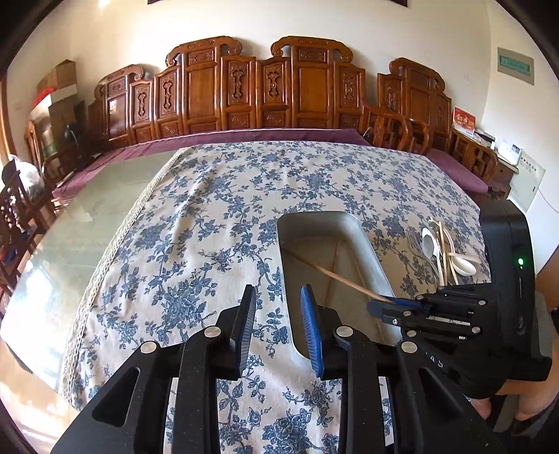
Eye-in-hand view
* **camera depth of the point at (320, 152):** 62.9 cm
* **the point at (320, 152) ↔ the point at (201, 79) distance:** 105.9 cm
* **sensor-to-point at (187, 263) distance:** 30.9 cm
